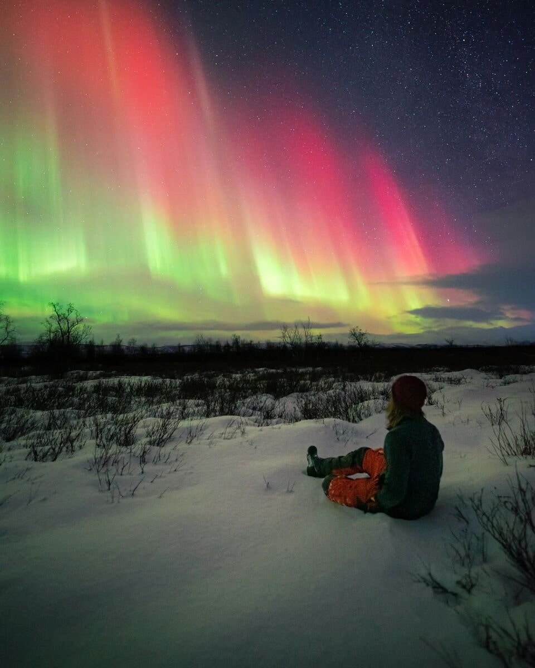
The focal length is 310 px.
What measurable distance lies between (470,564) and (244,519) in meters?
1.49

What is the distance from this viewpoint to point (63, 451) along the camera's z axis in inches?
169

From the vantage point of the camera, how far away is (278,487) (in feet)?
9.70

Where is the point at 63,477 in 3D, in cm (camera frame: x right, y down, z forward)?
(-208, 146, 312)

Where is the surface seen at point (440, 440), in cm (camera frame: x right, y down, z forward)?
(125, 77, 222)

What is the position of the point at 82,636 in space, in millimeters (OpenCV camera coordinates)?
(-848, 1391, 1407)

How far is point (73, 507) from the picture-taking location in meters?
2.63

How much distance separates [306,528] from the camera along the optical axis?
2221mm

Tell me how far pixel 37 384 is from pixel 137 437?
1354cm

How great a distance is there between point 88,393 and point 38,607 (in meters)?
11.0

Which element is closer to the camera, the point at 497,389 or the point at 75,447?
the point at 75,447

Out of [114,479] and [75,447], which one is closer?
[114,479]

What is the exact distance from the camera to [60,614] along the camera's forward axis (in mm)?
1518

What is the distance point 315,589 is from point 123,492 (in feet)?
7.04

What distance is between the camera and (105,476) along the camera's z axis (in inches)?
130

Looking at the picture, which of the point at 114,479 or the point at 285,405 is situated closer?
the point at 114,479

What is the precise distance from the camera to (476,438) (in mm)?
4199

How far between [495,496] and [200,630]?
7.22 feet

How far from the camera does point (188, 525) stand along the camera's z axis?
2.31 meters

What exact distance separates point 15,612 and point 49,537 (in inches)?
28.5

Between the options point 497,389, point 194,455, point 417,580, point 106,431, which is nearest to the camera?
point 417,580

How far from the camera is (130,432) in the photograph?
4.82 metres

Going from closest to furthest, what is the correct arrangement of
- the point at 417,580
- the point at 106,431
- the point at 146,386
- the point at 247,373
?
the point at 417,580
the point at 106,431
the point at 146,386
the point at 247,373
